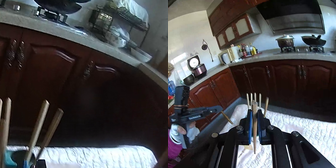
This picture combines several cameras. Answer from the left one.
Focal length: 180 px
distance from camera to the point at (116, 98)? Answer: 53.3 in
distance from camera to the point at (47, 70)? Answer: 38.7 in
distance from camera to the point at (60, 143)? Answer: 52.5 in
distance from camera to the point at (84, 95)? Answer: 47.3 in
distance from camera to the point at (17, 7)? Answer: 36.0 in
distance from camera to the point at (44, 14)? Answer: 45.5 in
